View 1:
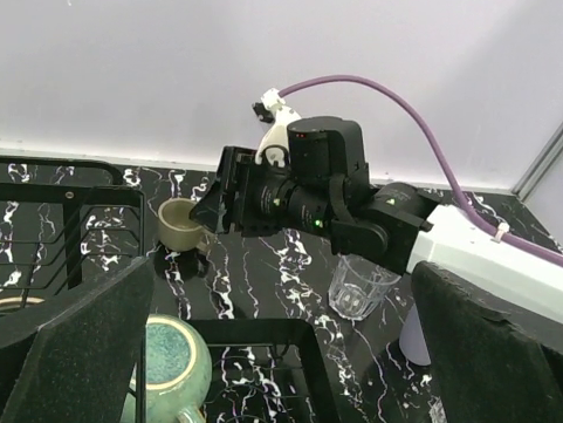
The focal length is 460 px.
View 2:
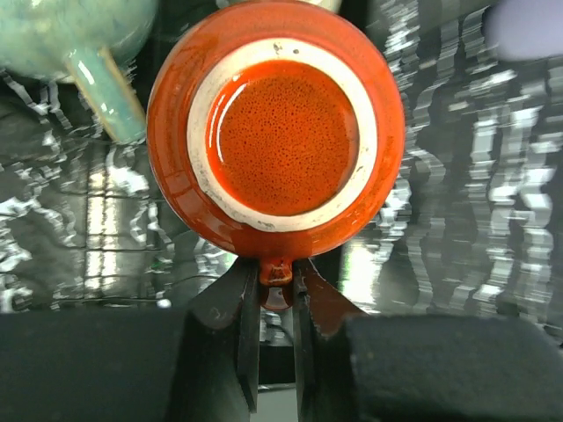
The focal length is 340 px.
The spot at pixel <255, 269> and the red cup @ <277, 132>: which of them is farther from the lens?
The spot at pixel <255, 269>
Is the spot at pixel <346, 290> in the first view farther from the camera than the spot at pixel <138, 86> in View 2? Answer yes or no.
Yes
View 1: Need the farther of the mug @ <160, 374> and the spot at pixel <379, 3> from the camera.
The spot at pixel <379, 3>
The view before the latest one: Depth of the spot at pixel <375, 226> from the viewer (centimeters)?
Around 40 centimeters
